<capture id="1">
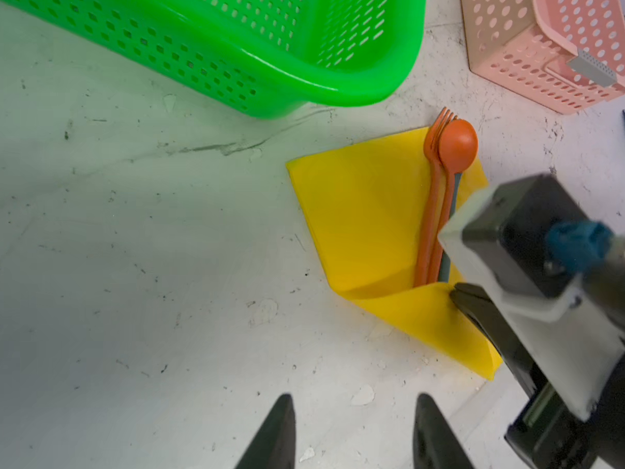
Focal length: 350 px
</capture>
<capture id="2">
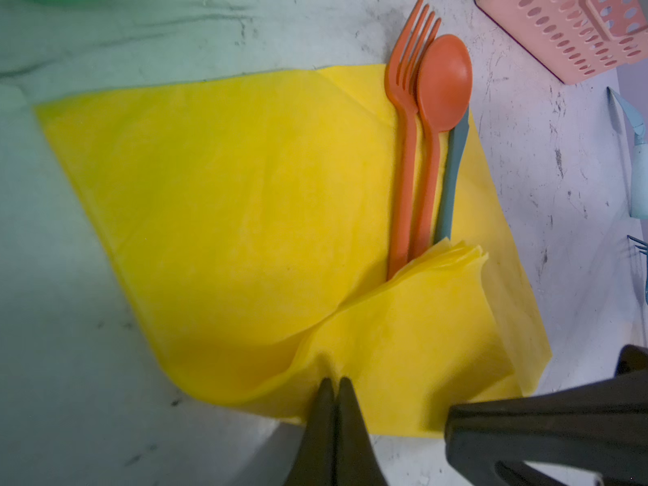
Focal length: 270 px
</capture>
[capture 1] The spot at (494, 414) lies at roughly 10.7 in from the camera.
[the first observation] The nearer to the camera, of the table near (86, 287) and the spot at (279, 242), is the table near (86, 287).
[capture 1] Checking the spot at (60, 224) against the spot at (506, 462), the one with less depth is the spot at (60, 224).
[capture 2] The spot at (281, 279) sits 3.6 in from the camera.
